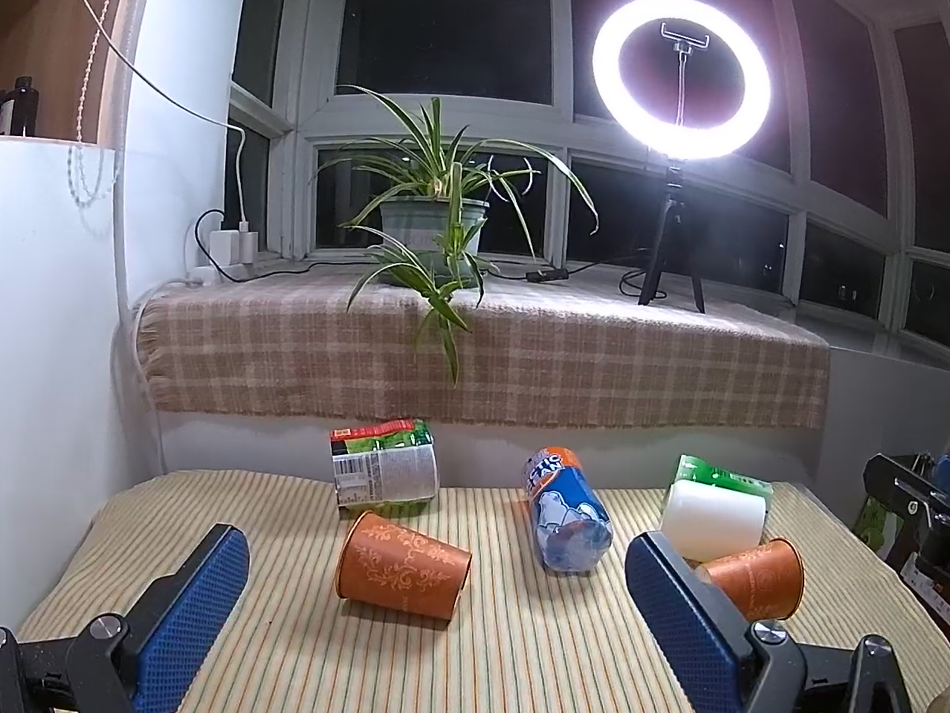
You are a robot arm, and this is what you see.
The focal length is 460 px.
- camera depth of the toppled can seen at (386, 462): 41.6 centimetres.
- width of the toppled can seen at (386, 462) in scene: 9.5 centimetres.
